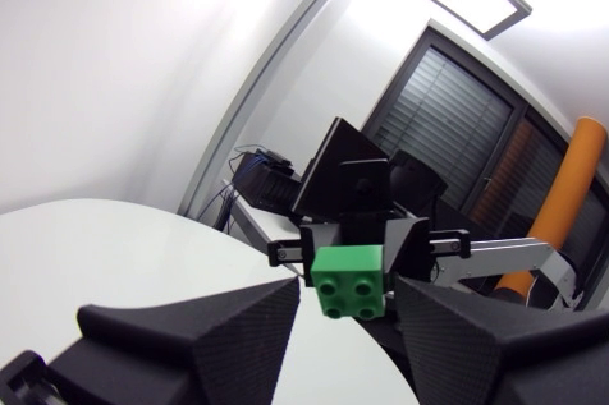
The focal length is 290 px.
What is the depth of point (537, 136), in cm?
271.5
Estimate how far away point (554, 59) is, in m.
1.809
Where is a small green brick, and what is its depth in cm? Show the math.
Location: (348, 266)
Edges: (347, 245), (347, 314)
Size in the image = 314 - 245 = 69 px
True size: about 3.3 cm
Depth = focal length * true size / size in the image = 290 * 3.3 / 69 = 13.9 cm
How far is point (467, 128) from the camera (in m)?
2.690
